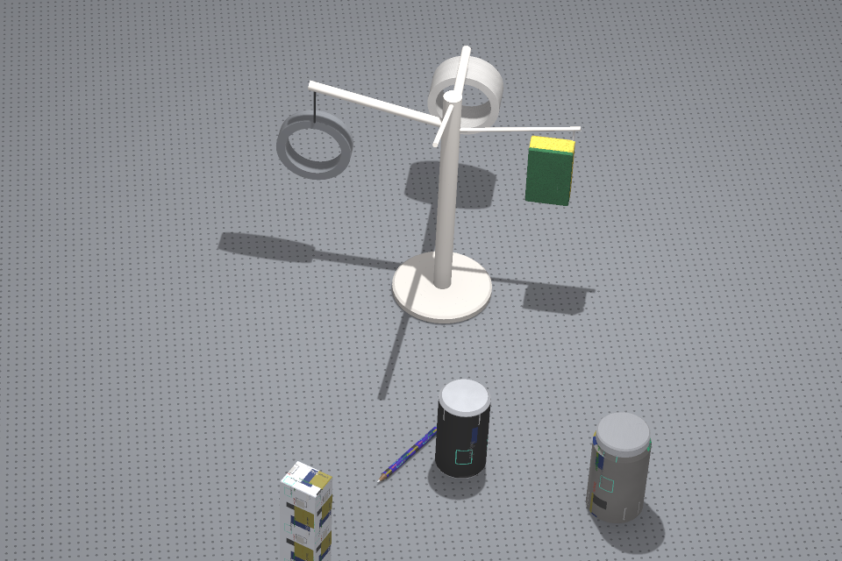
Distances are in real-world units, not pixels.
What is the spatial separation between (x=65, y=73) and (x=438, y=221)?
732 mm

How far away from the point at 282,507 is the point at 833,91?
128.9 centimetres

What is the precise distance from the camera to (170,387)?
3.476m

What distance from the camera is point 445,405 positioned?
3.301 meters

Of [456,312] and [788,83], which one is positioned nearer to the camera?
[456,312]

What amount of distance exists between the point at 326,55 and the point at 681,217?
2.047 ft

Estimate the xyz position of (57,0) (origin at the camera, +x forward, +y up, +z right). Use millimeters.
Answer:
(4085, 434, -563)

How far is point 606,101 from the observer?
12.963ft

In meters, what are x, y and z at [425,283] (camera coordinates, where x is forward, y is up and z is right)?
(3.622, -0.004, 0.007)

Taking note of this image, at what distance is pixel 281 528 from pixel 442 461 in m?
0.290

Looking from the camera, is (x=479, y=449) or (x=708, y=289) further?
(x=708, y=289)

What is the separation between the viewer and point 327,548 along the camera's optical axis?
3.188 m

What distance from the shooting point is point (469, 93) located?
155.63 inches

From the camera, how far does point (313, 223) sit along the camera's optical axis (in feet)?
12.224

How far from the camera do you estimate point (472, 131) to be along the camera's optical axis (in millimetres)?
3430

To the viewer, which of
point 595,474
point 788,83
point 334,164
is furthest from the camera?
point 788,83

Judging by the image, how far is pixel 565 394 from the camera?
11.460 ft
